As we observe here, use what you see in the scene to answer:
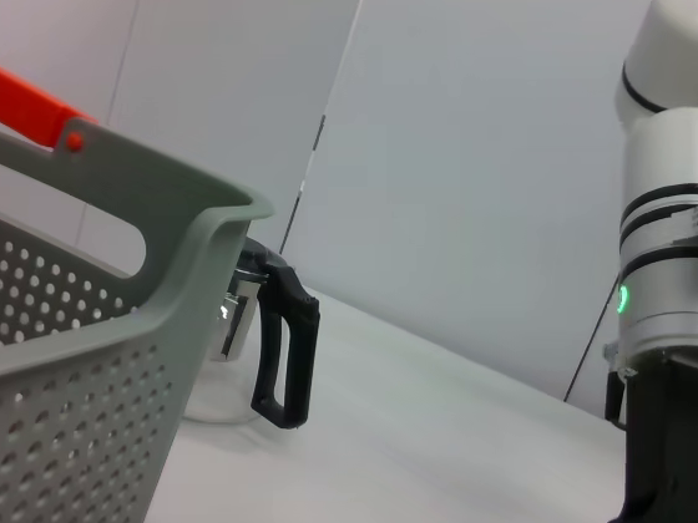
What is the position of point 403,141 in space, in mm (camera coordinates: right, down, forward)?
(63, -141, 890)

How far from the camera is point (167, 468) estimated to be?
0.46 m

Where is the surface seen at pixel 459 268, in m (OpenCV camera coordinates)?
(0.130, 0.008, 0.893)

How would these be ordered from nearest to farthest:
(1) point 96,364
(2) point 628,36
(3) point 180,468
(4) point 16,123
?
(1) point 96,364 < (4) point 16,123 < (3) point 180,468 < (2) point 628,36

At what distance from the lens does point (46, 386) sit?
0.728 ft

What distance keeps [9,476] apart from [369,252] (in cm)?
71.6

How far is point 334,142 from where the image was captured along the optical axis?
0.91m

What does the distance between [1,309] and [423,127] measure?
58.8 cm

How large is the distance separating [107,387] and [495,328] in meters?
0.69

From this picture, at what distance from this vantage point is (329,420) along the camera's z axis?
0.59 metres

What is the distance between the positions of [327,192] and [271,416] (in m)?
0.45

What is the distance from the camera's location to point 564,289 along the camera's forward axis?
2.832ft

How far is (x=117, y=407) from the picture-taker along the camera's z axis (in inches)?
10.27

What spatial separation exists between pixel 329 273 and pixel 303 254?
41 millimetres

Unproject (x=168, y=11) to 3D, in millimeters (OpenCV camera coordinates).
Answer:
(-141, -196, 604)

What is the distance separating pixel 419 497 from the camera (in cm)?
52.5

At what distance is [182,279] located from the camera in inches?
10.02

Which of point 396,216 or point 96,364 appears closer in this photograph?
point 96,364

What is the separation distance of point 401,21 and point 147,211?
0.60 m

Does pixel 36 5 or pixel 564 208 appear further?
pixel 564 208

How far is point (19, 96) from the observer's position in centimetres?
35.6

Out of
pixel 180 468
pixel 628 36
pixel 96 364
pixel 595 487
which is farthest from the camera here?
pixel 628 36

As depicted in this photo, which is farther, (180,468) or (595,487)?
(595,487)
